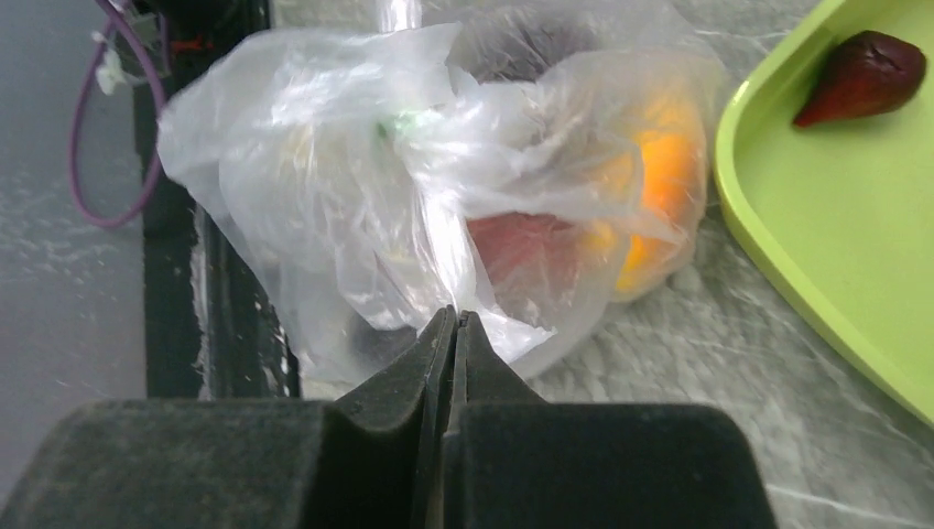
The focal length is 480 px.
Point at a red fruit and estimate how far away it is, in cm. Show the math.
Position in the image: (873, 71)
Opposite edges: (851, 37), (864, 116)
Span in pixels = sqrt((864 - 851)^2 + (116 - 37)^2) = 80 px
True span ≈ 4.6 cm
Distance from the camera = focal length * true span / span in pixels = 480 * 4.6 / 80 = 27.6 cm
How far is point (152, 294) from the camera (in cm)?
37.5
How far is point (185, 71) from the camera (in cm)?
40.1
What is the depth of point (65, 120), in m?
0.422
